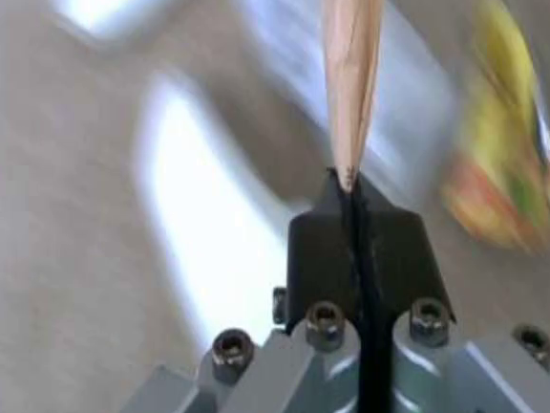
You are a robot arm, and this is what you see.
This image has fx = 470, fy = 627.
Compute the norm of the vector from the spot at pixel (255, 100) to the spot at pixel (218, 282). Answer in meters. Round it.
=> approx 0.10 meters
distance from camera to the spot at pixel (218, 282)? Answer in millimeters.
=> Looks like 244 millimeters.
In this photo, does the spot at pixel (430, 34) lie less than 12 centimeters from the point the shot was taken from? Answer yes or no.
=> No.
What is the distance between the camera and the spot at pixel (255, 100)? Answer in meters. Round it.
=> Somewhere near 0.30 meters.
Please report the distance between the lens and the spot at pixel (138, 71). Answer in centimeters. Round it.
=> Maybe 35 centimeters.
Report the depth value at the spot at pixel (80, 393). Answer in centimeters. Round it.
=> Estimated at 33 centimeters.
